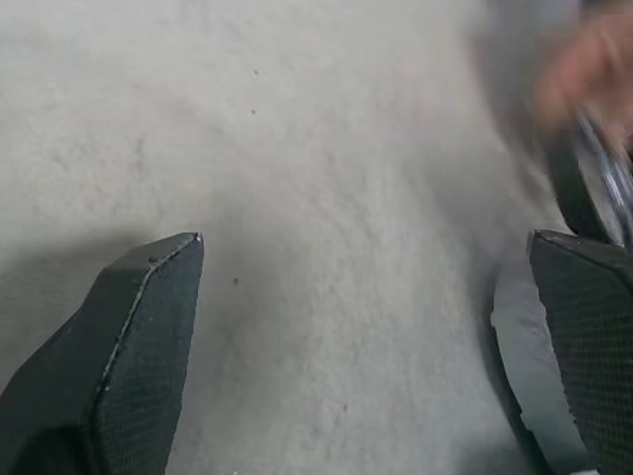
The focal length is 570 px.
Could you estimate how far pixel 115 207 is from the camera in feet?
0.35

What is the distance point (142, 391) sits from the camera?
2.74 inches

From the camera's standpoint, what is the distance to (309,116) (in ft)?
0.55

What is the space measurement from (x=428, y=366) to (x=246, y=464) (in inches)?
2.76

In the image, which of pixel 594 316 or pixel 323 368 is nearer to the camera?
pixel 594 316

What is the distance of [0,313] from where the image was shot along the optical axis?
8.6 cm

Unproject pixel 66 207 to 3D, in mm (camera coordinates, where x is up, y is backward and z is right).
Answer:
(5, -100, -45)

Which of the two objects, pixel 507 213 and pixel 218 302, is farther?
pixel 507 213

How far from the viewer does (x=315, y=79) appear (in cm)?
18.1

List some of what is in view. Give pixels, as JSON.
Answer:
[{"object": "spoked rotor", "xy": [599, 175]}]

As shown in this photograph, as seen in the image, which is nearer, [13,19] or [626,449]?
[626,449]

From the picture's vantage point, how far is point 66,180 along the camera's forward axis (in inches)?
4.00

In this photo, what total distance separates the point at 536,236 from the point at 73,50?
9.8cm

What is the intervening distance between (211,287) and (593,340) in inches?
2.74

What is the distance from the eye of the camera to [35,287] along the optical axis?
0.298 ft

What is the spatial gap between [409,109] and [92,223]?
15.1 cm

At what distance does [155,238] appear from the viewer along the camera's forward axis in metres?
0.11

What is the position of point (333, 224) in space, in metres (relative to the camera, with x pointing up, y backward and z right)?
(0.004, -0.155, 0.005)
